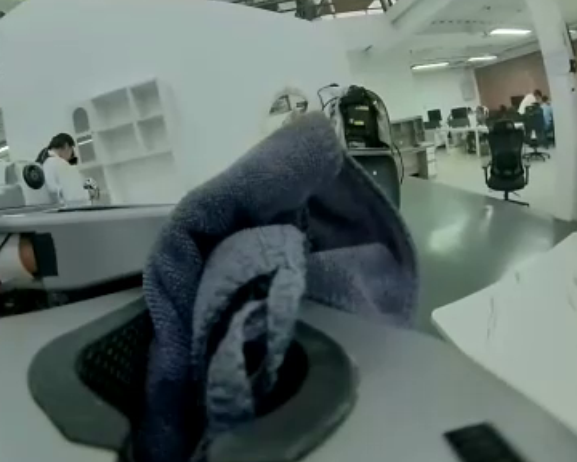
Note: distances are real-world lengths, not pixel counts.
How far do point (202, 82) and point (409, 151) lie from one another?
4.633 metres

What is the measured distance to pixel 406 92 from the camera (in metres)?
4.844

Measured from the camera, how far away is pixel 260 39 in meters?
1.690

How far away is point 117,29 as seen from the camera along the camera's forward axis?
1.325 meters

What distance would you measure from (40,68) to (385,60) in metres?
6.085

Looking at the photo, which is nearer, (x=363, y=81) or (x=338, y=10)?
(x=338, y=10)

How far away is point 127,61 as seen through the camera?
1456mm

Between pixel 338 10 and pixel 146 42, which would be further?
pixel 338 10

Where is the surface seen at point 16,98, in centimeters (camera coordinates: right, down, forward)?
(-285.6, -129.7, 125.1)

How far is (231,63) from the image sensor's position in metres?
1.704

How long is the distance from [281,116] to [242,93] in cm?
38.7

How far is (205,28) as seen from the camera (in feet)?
5.073

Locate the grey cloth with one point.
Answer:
(270, 244)

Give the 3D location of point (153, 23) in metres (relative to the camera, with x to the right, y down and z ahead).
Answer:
(-1.094, -1.835, 1.402)

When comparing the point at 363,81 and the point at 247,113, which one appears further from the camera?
the point at 363,81

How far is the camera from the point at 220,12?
5.007 feet

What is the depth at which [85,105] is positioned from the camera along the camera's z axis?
138.8cm

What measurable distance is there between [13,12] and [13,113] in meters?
1.414
